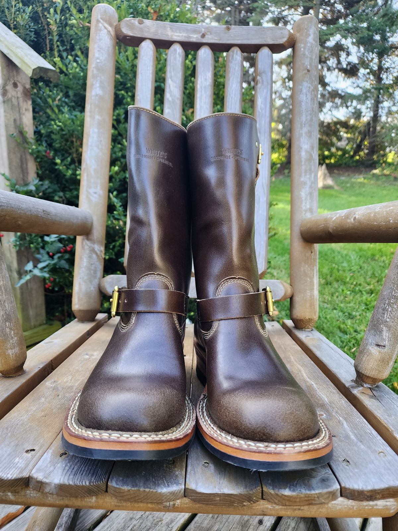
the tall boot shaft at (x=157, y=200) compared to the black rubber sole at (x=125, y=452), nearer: the black rubber sole
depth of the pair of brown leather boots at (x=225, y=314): 44.1 cm
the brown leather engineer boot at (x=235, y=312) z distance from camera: 43.9 cm
